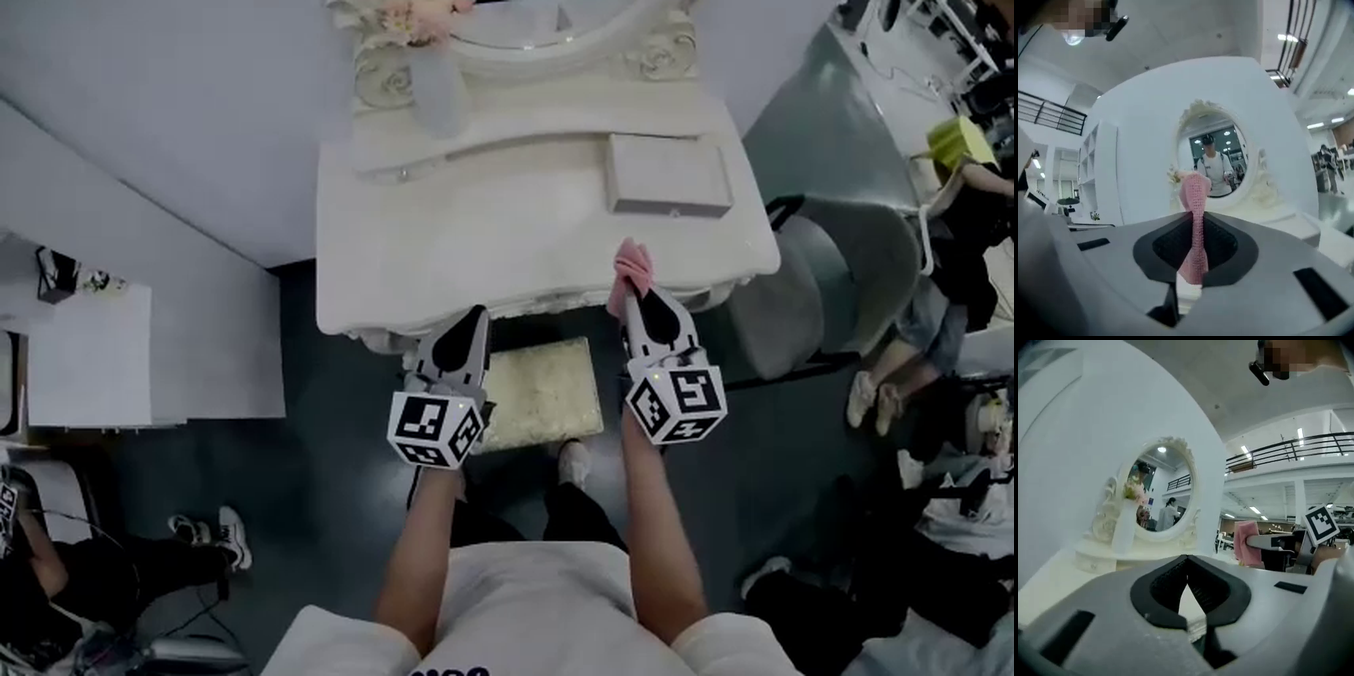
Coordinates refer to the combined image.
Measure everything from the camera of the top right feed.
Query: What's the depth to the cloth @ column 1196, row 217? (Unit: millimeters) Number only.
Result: 99
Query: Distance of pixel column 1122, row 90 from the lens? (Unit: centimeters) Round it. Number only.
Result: 130
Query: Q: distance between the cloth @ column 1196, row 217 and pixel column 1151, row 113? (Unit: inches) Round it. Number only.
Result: 40
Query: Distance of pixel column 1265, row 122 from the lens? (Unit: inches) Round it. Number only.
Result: 18
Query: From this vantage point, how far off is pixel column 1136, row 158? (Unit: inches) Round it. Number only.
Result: 35
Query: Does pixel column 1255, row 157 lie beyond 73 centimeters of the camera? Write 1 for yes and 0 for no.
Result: 0
